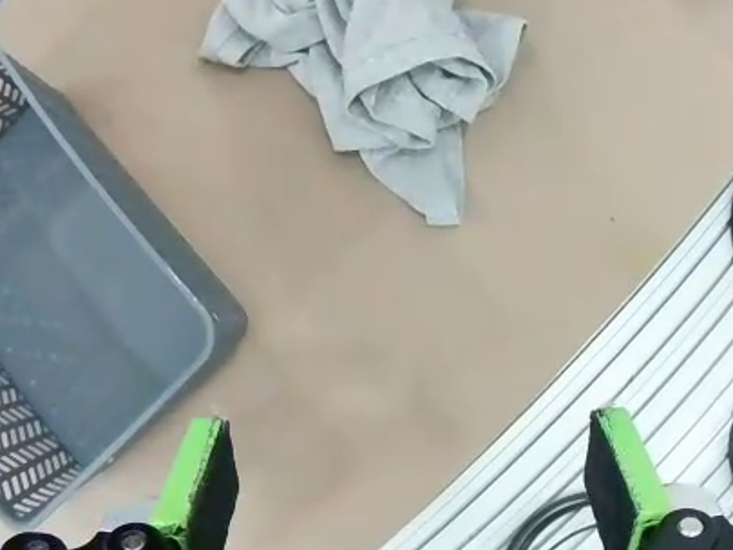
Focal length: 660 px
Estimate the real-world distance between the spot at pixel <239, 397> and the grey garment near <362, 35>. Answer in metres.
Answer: ~0.288m
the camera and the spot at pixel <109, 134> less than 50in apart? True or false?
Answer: True
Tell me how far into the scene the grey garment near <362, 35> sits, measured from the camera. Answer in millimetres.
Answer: ~430mm
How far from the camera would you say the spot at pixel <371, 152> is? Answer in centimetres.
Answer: ~48.8cm
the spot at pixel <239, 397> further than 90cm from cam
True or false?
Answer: False
